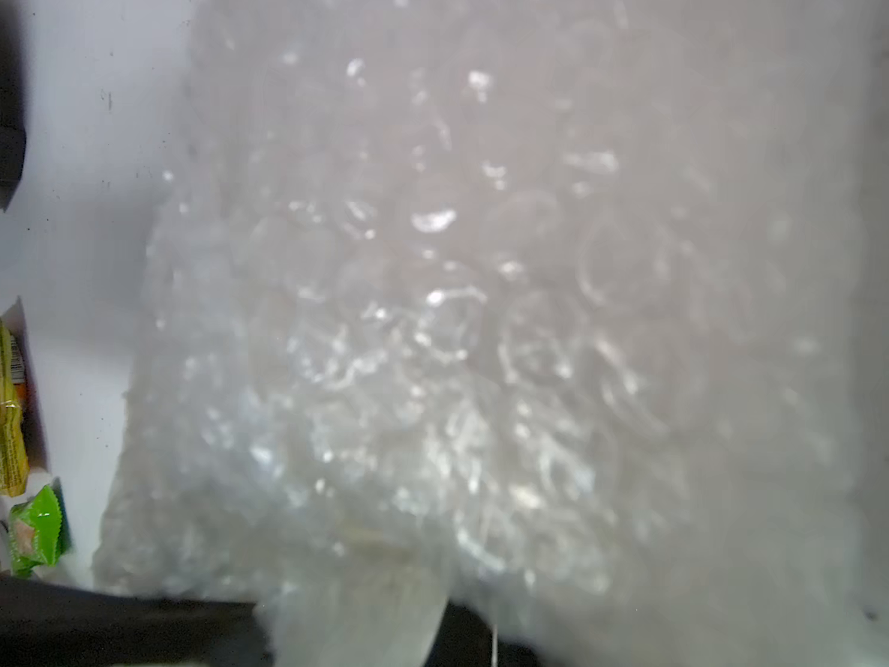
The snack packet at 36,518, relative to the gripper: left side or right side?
left
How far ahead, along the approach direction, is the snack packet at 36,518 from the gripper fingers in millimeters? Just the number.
135
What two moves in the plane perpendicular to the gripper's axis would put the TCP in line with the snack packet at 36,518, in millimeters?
left: 336, then down: 171
